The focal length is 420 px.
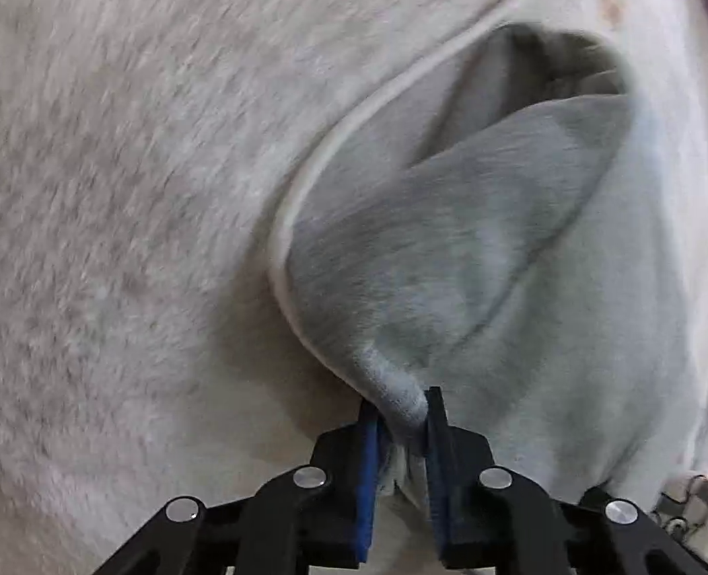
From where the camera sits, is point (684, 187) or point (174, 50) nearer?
point (174, 50)

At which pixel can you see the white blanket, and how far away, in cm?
(65, 198), 9.9 cm

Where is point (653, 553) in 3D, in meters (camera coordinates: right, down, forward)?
(0.051, 0.048, 0.047)

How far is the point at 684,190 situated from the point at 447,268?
0.40m

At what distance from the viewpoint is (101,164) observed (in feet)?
0.34

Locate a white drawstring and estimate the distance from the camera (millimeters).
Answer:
(334, 144), 142 millimeters

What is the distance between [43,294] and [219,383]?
66mm

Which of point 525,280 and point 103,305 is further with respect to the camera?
point 525,280

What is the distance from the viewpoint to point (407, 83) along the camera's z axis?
15.4 centimetres

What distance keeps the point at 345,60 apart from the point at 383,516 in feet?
0.66

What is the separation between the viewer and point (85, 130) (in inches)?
3.90

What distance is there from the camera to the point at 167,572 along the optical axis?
5.2 cm

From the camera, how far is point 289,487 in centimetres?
7.6

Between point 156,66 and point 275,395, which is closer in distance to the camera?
point 156,66

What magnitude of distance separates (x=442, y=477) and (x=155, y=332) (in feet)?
0.31

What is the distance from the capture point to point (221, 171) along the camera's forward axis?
12.4cm

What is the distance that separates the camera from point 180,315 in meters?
0.12

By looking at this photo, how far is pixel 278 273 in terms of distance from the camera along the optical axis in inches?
5.11

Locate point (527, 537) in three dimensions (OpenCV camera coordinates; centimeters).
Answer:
(2.9, 4.3, 5.7)
